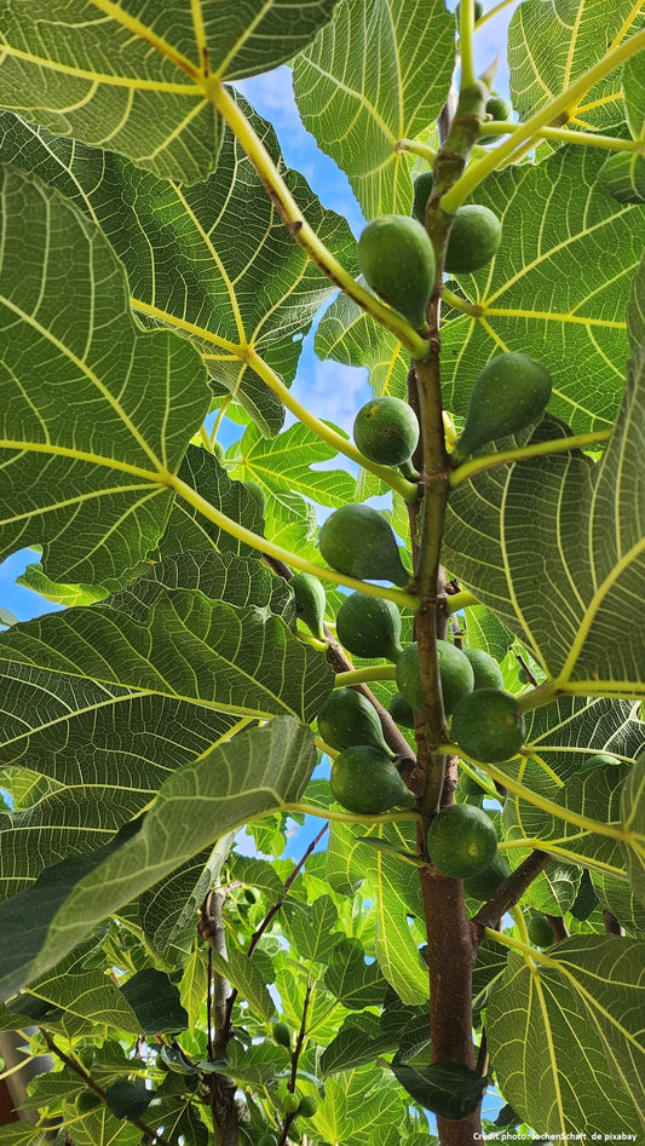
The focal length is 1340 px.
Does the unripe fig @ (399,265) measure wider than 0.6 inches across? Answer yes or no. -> Yes.
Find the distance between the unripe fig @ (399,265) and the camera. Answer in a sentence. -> The unripe fig @ (399,265) appears at a camera distance of 20.9 inches.
